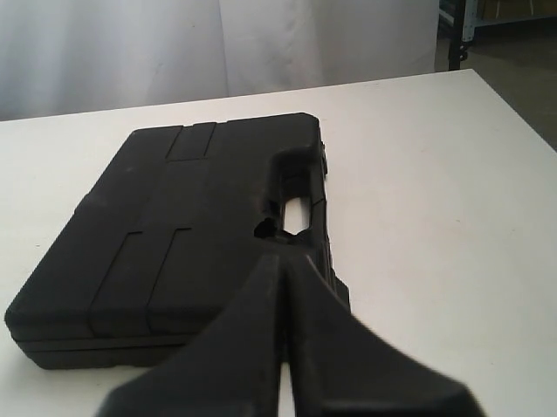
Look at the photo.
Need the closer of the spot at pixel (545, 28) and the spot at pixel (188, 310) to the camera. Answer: the spot at pixel (188, 310)
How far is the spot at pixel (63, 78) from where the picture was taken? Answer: about 79.2 cm
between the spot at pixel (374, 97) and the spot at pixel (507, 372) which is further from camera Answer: the spot at pixel (374, 97)
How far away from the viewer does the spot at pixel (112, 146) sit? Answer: about 58.0 cm
